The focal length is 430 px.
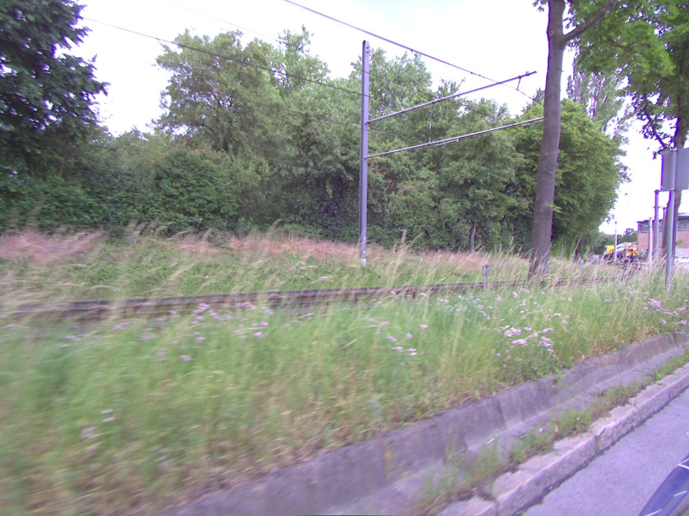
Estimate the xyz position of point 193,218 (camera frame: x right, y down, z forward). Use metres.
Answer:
(-5.99, -1.53, 17.07)

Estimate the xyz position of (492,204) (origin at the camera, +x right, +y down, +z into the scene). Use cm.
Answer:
(993, -345, 2852)

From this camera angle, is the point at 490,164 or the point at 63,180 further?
the point at 490,164

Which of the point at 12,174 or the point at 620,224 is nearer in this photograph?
the point at 12,174

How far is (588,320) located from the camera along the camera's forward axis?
5452 mm

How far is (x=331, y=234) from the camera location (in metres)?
22.7

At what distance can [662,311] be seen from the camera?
260 inches

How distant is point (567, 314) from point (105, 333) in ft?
23.9

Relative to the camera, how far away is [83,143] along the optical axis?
1450 cm

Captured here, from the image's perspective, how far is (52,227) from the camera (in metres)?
14.1

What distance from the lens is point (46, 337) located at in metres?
7.08

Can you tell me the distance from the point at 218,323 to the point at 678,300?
848 cm

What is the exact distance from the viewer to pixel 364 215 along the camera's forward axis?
2532 centimetres

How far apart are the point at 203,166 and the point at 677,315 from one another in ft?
52.0

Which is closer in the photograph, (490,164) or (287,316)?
(287,316)

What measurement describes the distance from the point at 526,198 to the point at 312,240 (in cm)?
1950

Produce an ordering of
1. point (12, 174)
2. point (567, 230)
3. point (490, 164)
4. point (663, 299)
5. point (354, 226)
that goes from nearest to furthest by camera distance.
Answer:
1. point (663, 299)
2. point (12, 174)
3. point (354, 226)
4. point (490, 164)
5. point (567, 230)

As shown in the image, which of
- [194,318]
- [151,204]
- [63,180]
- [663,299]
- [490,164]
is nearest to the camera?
[663,299]

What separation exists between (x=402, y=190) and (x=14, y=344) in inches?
813

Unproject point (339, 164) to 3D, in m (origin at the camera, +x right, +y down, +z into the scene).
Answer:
(-0.23, -4.31, 20.54)

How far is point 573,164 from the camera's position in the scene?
3301cm

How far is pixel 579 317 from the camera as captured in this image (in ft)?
16.9

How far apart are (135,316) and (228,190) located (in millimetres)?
9060
